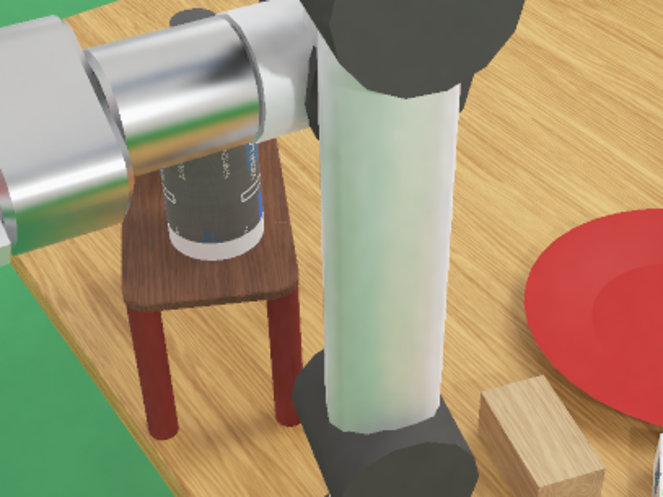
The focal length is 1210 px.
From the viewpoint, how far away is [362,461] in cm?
65.4

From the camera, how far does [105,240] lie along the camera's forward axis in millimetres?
1074

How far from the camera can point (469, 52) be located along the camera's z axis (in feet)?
1.652

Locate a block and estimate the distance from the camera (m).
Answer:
(540, 450), 0.827 m

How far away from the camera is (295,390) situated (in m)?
0.727

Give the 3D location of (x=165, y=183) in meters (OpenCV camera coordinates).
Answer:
(-0.110, -0.043, 0.802)

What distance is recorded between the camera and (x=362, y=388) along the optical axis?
64.3cm

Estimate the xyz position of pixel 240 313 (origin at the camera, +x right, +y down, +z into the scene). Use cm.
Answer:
(-7.5, 5.4, 99.7)

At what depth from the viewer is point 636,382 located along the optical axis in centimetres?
92.0

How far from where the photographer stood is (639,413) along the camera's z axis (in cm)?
88.1

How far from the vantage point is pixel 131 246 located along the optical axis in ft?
2.747
